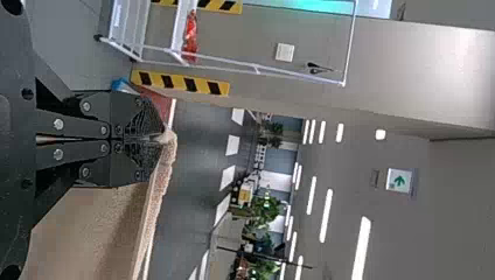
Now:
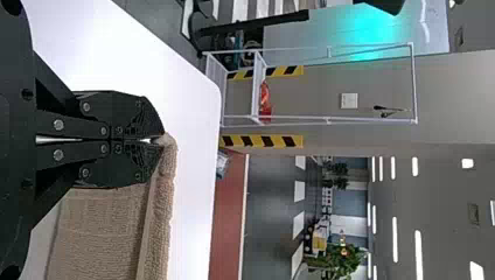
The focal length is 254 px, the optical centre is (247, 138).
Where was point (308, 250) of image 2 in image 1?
[235, 201]
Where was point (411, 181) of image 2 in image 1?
[334, 146]
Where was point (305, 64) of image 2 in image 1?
[244, 2]
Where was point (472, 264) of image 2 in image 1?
[363, 218]
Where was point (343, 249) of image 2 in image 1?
[266, 201]
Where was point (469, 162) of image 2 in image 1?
[382, 133]
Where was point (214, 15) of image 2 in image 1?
out of view
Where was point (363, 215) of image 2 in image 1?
[290, 173]
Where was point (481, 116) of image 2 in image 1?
[400, 88]
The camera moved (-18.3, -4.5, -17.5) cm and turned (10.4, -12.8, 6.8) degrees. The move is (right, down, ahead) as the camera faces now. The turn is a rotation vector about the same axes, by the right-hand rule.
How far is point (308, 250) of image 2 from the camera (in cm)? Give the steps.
Same point in image 1: (235, 201)
Lens distortion: small
Corrected for the turn = (235, 201) rotated by (-10.4, 12.8, -6.8) degrees = (305, 252)
Parallax in x = 305 - 308 = -3 px, too small to triangulate
Estimated depth ~ 821.3 cm
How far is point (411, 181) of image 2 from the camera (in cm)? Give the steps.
Same point in image 1: (334, 146)
Lens distortion: small
Corrected for the turn = (334, 146) rotated by (-10.4, 12.8, -6.8) degrees = (410, 181)
Parallax in x = 410 - 411 = -1 px, too small to triangulate
Estimated depth ~ 581.6 cm
